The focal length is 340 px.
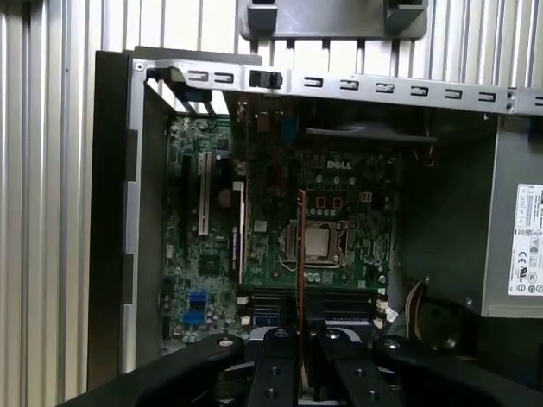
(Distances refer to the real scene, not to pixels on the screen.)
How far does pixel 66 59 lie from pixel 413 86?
346mm

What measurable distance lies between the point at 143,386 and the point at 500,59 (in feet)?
1.532

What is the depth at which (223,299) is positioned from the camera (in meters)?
0.370

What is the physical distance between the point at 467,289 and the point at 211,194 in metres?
0.245

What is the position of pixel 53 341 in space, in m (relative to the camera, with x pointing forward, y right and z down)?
(0.375, -0.244, 0.155)

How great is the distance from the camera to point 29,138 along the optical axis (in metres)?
0.360

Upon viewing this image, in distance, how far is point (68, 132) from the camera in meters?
0.361

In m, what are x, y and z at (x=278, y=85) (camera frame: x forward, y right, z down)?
(0.206, 0.004, -0.071)

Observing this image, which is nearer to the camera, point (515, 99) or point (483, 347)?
point (515, 99)

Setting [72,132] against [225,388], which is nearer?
[225,388]

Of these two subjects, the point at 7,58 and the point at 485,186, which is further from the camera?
the point at 7,58

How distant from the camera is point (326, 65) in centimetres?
37.4

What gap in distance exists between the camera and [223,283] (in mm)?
369

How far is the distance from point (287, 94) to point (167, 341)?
294mm

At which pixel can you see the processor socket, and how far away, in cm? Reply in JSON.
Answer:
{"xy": [316, 241], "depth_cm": 36.7}

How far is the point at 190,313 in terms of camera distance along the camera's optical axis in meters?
0.367

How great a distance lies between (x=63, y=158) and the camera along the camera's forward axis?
0.362 metres

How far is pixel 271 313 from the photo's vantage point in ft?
1.201
